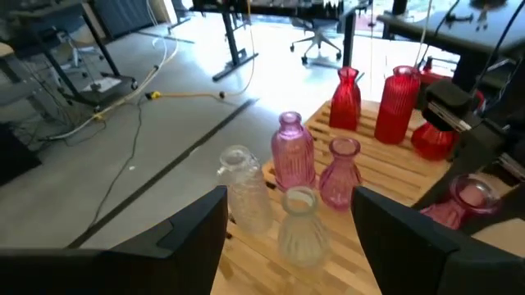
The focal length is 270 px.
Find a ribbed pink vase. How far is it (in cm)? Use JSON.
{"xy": [292, 140], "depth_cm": 35.9}
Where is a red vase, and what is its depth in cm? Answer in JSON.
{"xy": [345, 111], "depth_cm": 49.4}
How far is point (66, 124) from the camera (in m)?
2.604
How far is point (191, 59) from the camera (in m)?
3.490
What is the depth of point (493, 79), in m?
0.737
